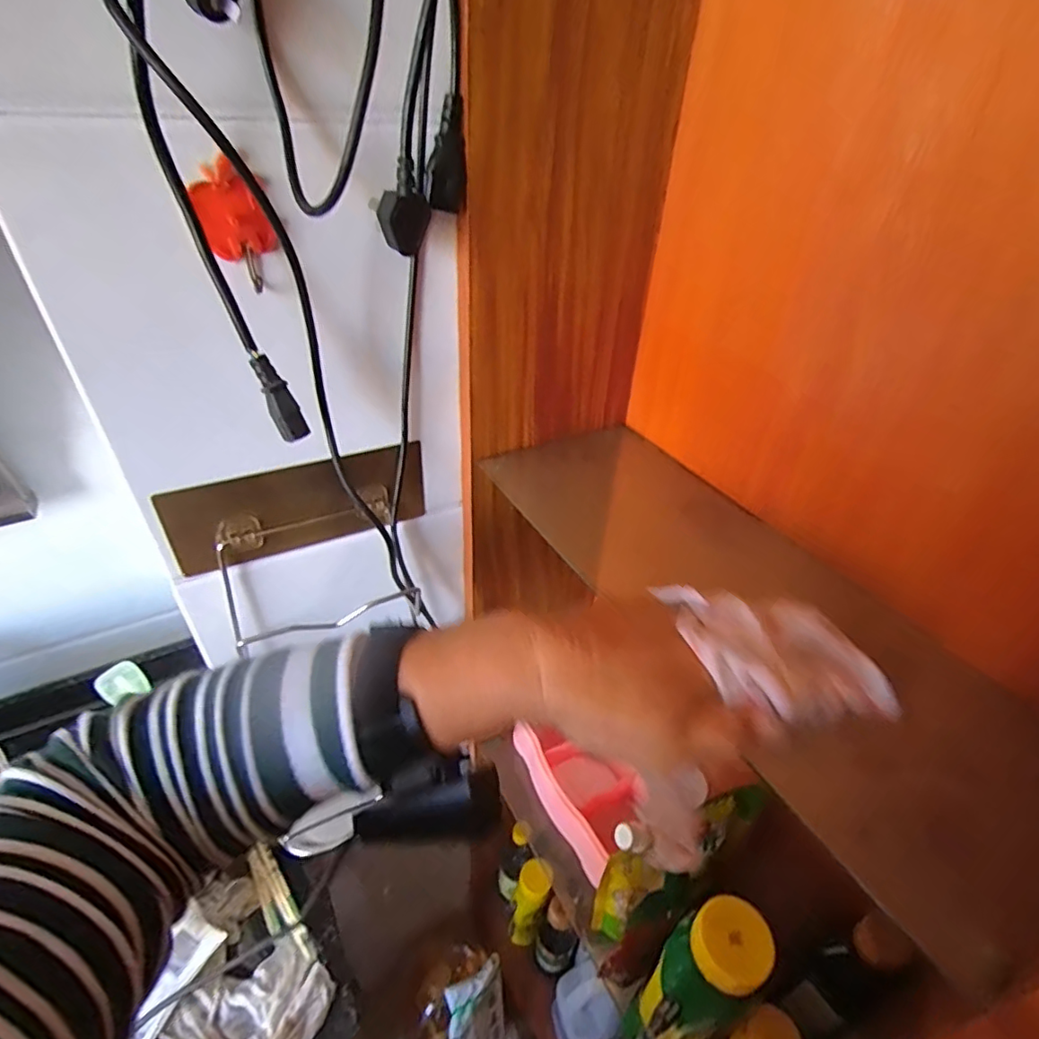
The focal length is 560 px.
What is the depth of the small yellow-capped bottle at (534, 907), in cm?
94.9
